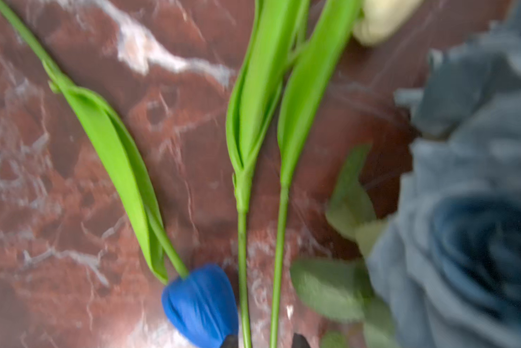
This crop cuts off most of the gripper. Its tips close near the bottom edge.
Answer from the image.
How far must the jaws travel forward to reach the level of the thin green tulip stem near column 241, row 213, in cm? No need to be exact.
Approximately 6 cm.
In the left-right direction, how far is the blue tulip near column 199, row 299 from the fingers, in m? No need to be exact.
Close to 0.03 m to the left.
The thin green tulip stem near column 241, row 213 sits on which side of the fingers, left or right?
Left, I think.
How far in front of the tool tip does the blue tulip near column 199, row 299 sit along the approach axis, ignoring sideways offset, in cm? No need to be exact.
Approximately 2 cm.
